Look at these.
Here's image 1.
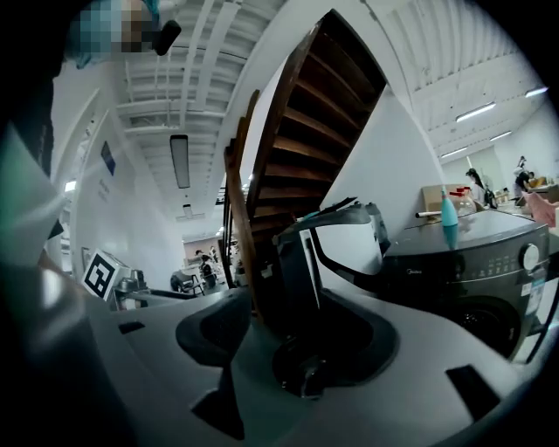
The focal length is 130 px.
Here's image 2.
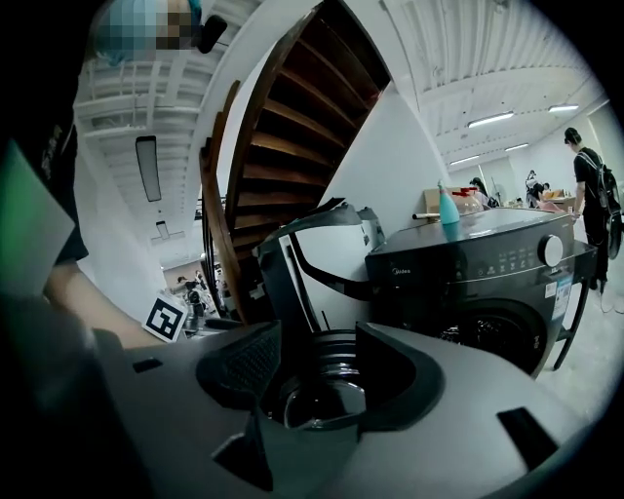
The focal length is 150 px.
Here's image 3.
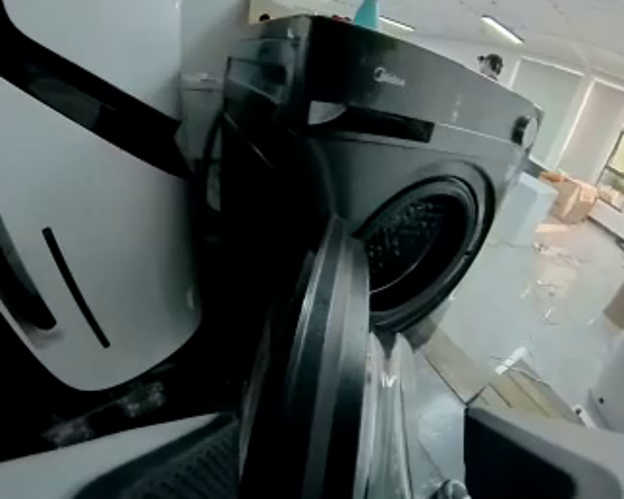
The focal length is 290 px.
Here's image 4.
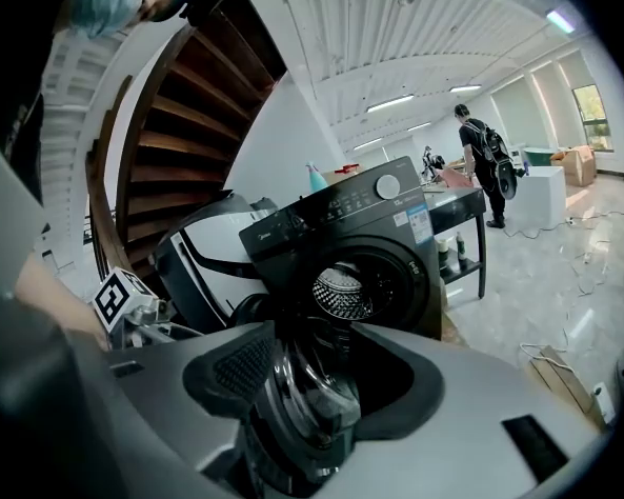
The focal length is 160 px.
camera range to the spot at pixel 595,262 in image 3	2.7 m
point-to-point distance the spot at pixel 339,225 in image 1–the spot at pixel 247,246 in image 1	1.1 m
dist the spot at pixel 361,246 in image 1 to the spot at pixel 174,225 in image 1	4.7 m
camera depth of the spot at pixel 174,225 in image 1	3.4 m
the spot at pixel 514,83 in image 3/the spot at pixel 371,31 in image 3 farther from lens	the spot at pixel 514,83 in image 3
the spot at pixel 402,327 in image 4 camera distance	0.5 m
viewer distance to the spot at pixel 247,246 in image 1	1.5 m
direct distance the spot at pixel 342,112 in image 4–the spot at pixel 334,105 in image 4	0.5 m
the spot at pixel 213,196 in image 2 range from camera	1.3 m
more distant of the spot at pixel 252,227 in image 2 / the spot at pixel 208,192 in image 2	the spot at pixel 252,227 in image 2
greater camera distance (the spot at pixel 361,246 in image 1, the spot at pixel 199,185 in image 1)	the spot at pixel 199,185 in image 1
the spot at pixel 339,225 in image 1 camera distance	0.7 m
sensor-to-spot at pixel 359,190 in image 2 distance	1.7 m
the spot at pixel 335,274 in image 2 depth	0.7 m
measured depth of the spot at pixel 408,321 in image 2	0.4 m
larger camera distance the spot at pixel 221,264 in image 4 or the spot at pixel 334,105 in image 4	the spot at pixel 334,105 in image 4
